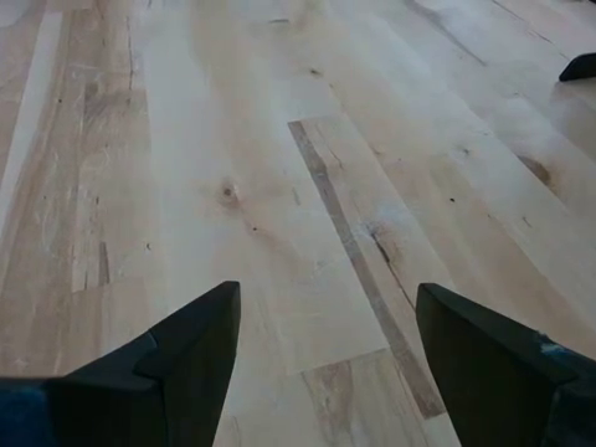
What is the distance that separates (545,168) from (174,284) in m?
0.228

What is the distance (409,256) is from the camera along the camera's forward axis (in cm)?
20.2

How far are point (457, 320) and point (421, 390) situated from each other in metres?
0.090

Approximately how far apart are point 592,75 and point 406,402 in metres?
0.308

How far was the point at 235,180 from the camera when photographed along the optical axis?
0.773 feet

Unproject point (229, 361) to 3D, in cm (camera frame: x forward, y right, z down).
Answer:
(9.2, -1.6, 3.2)

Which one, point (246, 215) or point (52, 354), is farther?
point (246, 215)

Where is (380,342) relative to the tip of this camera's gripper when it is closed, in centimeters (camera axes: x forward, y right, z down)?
(6.4, 2.6, 3.2)

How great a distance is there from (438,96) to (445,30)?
0.372 feet

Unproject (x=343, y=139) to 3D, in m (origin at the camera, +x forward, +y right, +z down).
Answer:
(0.262, 0.029, -0.054)

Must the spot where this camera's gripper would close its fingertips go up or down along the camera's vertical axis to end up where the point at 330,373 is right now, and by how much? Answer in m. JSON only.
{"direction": "down", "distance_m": 0.042}

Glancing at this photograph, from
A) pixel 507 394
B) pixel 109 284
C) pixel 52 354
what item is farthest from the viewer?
pixel 109 284

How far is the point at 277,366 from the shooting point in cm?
16.5

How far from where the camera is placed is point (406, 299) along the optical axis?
0.612 feet

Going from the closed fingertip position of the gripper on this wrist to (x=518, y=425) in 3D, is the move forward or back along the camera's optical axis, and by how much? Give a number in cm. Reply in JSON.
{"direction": "back", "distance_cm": 4.3}

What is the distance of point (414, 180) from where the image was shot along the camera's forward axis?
0.238 meters

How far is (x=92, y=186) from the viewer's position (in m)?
0.230

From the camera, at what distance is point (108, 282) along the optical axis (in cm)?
19.0

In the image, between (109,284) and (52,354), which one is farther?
(109,284)

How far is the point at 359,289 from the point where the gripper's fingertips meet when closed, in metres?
0.084

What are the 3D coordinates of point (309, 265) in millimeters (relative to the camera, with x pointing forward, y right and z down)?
(198, 6, 21)

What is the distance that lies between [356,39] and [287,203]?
0.675ft

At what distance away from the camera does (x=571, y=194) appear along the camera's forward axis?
0.765 ft

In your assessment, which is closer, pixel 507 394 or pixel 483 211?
pixel 507 394

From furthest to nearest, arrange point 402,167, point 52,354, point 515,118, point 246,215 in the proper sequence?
point 515,118, point 402,167, point 246,215, point 52,354

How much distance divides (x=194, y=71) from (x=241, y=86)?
0.044 meters

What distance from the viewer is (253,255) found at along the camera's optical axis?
201mm
